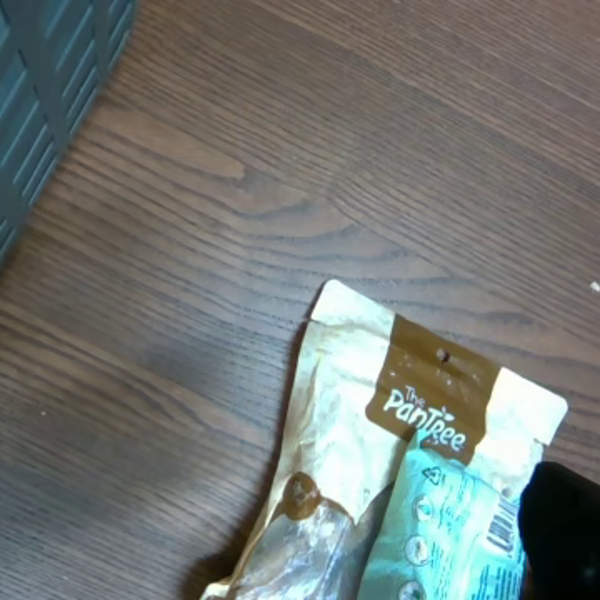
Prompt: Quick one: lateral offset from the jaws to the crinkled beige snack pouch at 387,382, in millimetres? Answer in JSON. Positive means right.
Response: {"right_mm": 80}

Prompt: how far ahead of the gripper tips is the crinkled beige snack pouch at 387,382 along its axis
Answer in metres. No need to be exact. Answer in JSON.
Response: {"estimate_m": 0.16}

